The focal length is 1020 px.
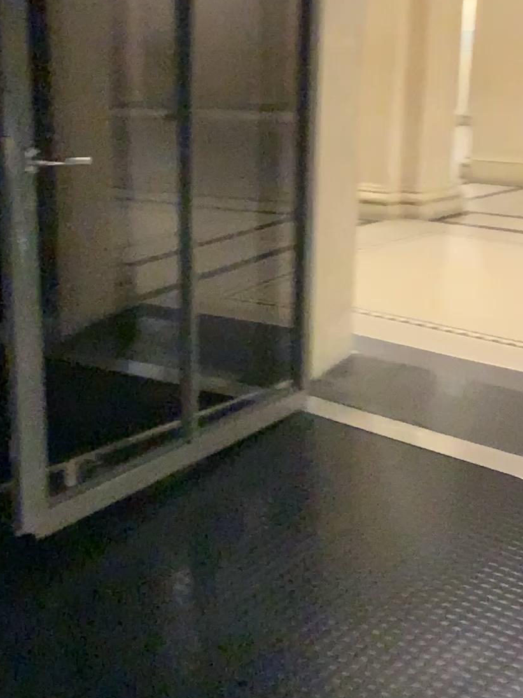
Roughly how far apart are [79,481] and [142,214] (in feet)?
2.72

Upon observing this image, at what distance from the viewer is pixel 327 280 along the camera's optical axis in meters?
4.29

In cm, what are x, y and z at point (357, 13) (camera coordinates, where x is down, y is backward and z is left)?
(-135, -405, -38)

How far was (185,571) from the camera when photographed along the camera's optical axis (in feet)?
9.08

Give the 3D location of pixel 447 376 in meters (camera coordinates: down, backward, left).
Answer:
(0.11, -4.21, -0.76)

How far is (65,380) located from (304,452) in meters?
0.88

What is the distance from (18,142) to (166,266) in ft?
2.14

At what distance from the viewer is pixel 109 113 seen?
3.05 meters

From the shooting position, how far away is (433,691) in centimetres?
230

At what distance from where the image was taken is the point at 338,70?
13.2 ft

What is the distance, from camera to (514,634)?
249 centimetres

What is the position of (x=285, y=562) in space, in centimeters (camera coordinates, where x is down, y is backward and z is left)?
(58, -281, -6)

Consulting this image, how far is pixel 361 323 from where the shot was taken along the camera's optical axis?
492 centimetres

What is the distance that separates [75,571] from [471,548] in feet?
3.57

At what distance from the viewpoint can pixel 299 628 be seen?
8.27 ft

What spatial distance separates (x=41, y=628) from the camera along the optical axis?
2.52 m
